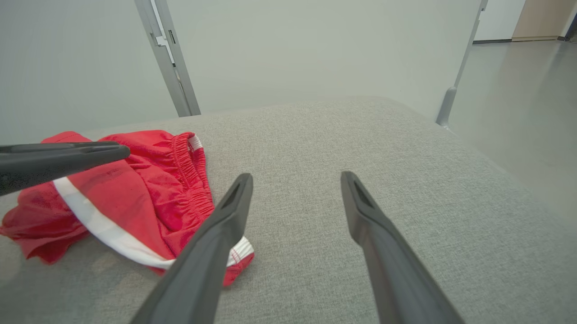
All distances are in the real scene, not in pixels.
The distance from the spot at <496, 292> to the spot at <332, 67> is 70.5 centimeters.
Out of the spot at <517, 312> and the spot at <454, 155>, closest to the camera is the spot at <517, 312>.
From the spot at <517, 312> to the spot at <454, 155> it is 19.3 centimeters.
In camera coordinates, the spot at <496, 292> has a depth of 16.7 centimeters.
Weighing the spot at <516, 293> against the spot at <332, 67> for camera distance, the nearer is the spot at <516, 293>.
